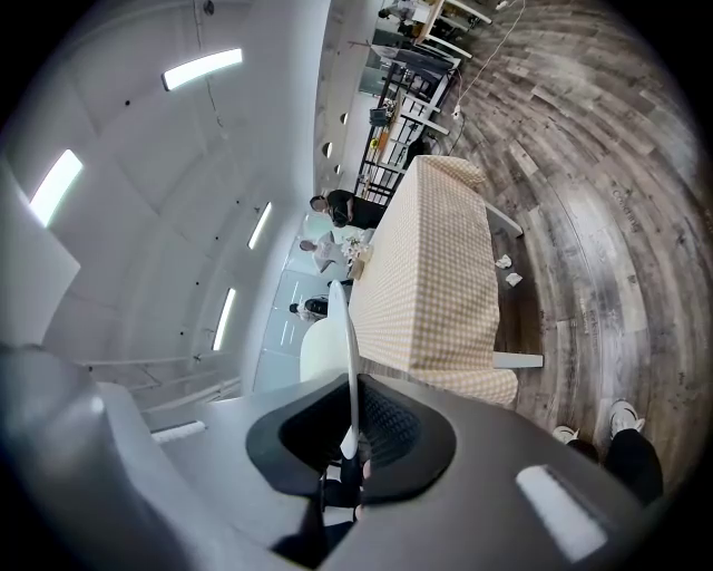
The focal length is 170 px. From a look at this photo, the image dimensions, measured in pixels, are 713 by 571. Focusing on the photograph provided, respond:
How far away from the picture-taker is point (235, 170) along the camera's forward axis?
2.806 meters

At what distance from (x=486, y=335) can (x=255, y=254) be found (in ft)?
16.588

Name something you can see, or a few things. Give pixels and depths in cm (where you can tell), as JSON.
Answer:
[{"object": "plate", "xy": [353, 393]}, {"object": "table", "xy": [441, 280], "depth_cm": 41.1}]

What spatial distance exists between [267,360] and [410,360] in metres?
4.225

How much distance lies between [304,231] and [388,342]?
4997mm

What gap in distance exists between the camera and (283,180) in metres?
4.014

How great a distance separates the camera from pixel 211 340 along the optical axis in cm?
296.9

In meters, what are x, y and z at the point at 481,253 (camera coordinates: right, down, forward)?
(0.417, -0.111, 0.482)

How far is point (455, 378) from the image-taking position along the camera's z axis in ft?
1.042

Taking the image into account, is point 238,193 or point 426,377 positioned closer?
point 426,377

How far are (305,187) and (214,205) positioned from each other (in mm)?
2468

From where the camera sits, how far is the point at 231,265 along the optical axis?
3.478 metres

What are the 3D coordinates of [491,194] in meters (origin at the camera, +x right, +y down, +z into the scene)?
(1.001, -0.684, 0.957)

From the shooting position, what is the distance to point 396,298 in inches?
19.81

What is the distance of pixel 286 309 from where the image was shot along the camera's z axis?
4.008 metres

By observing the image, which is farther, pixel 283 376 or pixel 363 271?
pixel 283 376

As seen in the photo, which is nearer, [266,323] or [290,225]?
[266,323]

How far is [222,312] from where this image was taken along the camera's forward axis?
2.582 metres
